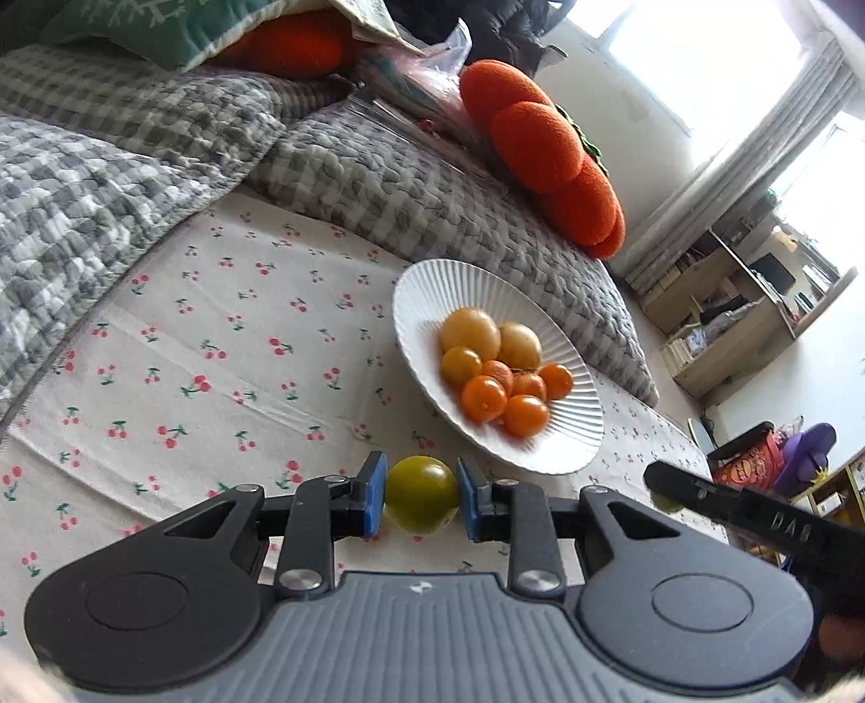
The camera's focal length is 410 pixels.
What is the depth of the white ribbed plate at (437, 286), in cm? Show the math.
True span ~ 20.5 cm
Opposite edges: (403, 273), (590, 460)
Apparent span = sqrt((590 - 403)**2 + (460 - 273)**2) = 264 px
Depth = focal length * true span / apparent span = 410 * 20.5 / 264 = 31.8 cm
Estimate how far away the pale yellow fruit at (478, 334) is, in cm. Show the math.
True span ~ 4.7 cm
Opposite edges: (442, 325), (500, 340)
Apparent span = sqrt((500 - 442)**2 + (340 - 325)**2) = 60 px
Depth = focal length * true span / apparent span = 410 * 4.7 / 60 = 32.1 cm
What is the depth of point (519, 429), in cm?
28.3
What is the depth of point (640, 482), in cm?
40.0
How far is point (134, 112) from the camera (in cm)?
24.7
